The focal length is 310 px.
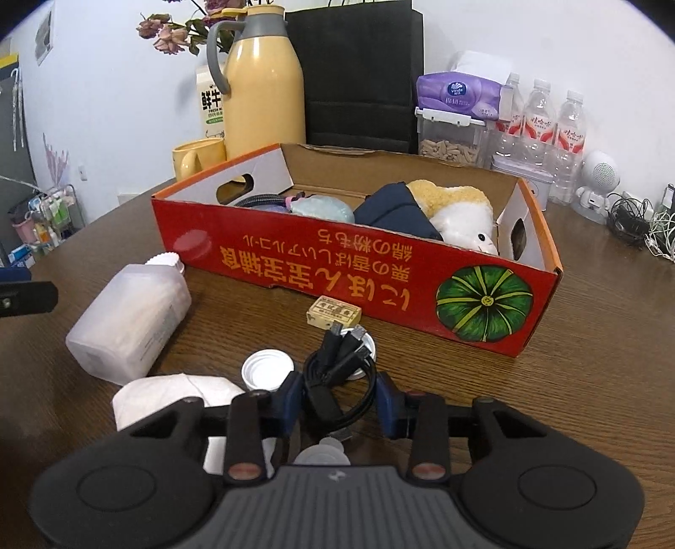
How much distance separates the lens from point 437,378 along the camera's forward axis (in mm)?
179

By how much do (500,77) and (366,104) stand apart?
0.235 meters

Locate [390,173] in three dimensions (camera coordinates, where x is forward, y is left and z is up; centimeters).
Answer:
(36.6, -6.5, 16.4)

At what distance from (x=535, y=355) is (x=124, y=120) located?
52.40 inches

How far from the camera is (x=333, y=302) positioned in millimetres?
216

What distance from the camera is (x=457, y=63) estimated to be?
1.265 feet

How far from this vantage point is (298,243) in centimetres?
20.2

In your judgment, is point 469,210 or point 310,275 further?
point 469,210

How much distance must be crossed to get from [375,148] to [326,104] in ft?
0.416

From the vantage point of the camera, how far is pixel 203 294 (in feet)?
0.798

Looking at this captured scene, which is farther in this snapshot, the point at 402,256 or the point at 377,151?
the point at 377,151

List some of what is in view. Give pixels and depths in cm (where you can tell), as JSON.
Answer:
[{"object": "white cap", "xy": [268, 370], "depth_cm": 17.3}, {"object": "small wooden block", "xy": [334, 317]}, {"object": "plush toy", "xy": [460, 211], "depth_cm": 24.4}, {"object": "red cardboard box", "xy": [321, 275], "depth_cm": 21.2}, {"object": "tissue", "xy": [169, 395]}, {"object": "bundled black cable", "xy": [338, 372]}]

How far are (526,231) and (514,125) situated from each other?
349mm

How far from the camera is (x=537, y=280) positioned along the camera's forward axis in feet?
0.486

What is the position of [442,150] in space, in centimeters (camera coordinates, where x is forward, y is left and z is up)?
(43.7, -16.5, 24.5)

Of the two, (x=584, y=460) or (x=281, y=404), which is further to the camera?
(x=281, y=404)

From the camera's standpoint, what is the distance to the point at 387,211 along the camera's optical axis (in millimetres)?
247

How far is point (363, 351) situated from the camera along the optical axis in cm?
14.9
